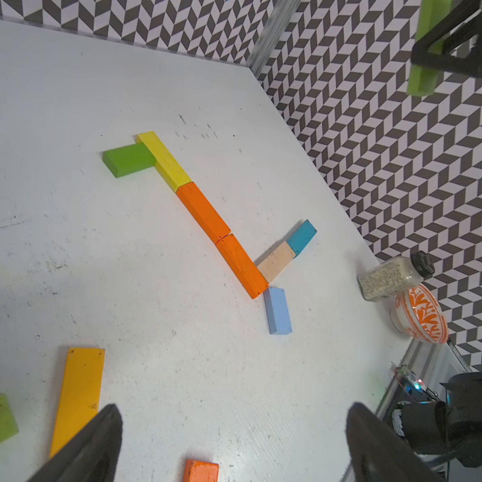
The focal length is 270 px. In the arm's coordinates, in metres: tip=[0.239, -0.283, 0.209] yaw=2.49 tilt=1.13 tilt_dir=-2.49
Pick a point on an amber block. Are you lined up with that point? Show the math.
Amber block: at (79, 396)
Going straight down, the gripper lands at: (113, 430)
Error right in the picture ≈ -0.034 m
Error up in the picture ≈ 0.021 m
Picture right, in the arm's axes = (cos(yaw), sin(yaw)) = (cos(2.49), sin(2.49)) = (-0.795, 0.606)
Picture up, in the arm's axes = (-sin(yaw), cos(yaw)) = (-0.606, -0.795)
Move = error right × picture right + error up × picture up = -0.034 × (-0.795, 0.606) + 0.021 × (-0.606, -0.795) = (0.014, -0.037) m
New position = tip + move = (0.239, -0.283) + (0.014, -0.037) = (0.253, -0.320) m
Distance to move = √(0.014² + (-0.037)²) = 0.040 m
Lined up (within 0.02 m)? 0.040 ≥ 0.02, so no
